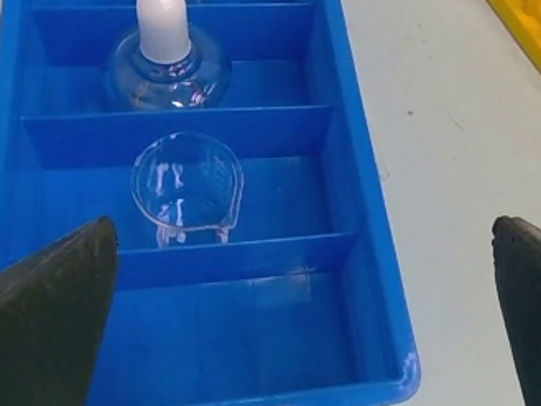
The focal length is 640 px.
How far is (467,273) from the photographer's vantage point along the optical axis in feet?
1.32

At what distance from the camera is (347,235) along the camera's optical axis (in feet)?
1.12

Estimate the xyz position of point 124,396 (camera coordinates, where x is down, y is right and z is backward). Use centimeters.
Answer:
(10.2, -7.7, -35.2)

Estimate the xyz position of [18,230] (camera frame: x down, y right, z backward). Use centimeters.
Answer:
(1.4, -12.9, -34.0)

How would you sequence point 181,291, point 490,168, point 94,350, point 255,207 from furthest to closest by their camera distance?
point 490,168, point 255,207, point 181,291, point 94,350

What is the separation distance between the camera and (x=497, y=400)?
37.1cm

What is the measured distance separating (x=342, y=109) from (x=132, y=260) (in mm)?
140

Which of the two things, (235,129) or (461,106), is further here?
(461,106)

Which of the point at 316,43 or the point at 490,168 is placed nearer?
the point at 316,43

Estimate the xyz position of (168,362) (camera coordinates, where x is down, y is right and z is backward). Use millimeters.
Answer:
(87, -55, -361)

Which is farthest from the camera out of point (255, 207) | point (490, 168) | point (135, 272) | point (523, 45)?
point (523, 45)

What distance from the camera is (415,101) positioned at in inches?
18.10

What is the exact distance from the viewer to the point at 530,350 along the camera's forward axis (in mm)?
126

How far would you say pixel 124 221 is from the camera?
1.294 feet

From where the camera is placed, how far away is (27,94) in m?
0.37

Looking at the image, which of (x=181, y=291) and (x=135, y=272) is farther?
(x=181, y=291)

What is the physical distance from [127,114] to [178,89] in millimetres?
34

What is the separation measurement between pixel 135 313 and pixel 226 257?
0.07 meters

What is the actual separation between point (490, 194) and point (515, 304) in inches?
12.32

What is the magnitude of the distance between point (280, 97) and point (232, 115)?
80 mm

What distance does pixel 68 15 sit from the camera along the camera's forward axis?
1.308 feet

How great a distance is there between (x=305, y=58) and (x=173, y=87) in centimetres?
11.3

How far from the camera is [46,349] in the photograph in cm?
11.5
